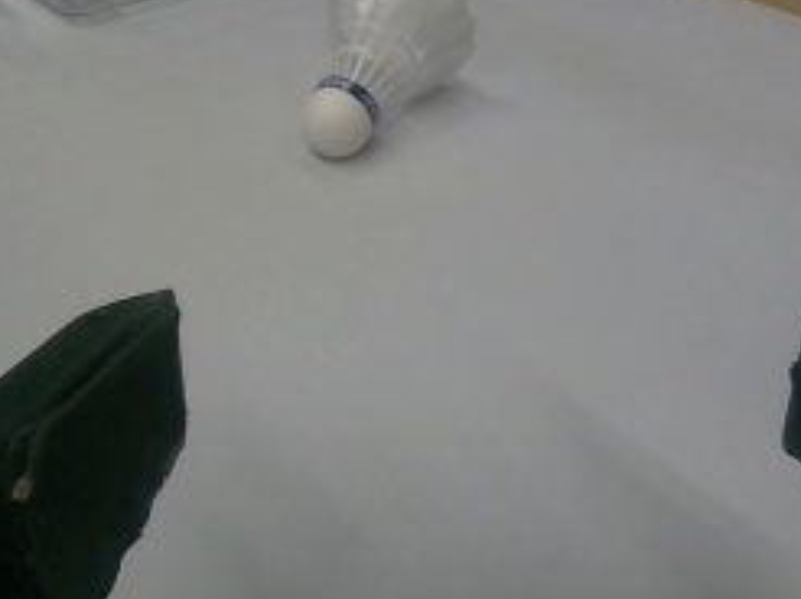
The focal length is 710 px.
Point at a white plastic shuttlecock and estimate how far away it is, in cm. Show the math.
Position in the image: (402, 21)
Edges: (334, 44), (455, 72)
Size in the image = sqrt((455 - 334)^2 + (72 - 44)^2) = 124 px
Real size ≈ 5.1 cm
Distance from the camera = focal length * real size / size in the image = 710 * 5.1 / 124 = 29.2 cm
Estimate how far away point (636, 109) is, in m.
0.306
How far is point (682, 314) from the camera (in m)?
0.212
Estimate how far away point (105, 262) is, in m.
0.219
